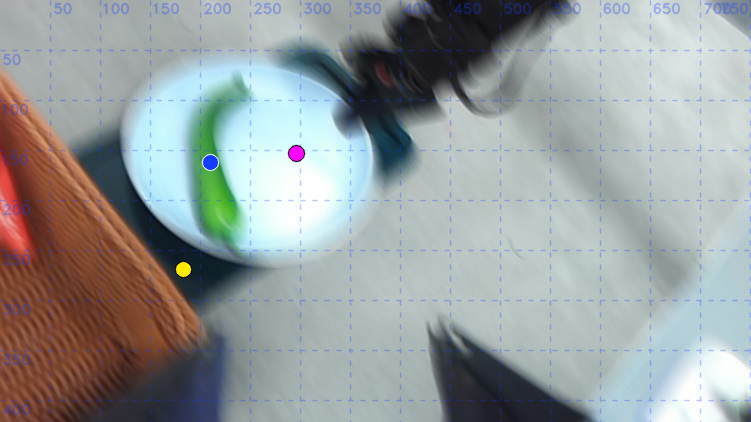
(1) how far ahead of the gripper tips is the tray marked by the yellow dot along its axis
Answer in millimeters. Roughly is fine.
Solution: 302 mm
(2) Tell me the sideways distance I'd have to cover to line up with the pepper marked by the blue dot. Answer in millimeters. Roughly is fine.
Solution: 99 mm left
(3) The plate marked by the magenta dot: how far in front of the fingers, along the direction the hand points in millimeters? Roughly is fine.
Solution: 410 mm
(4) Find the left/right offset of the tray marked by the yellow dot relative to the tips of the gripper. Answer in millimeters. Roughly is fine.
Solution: 112 mm left
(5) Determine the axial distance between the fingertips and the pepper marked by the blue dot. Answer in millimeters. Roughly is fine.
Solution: 364 mm
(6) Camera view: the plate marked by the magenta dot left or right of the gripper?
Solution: left
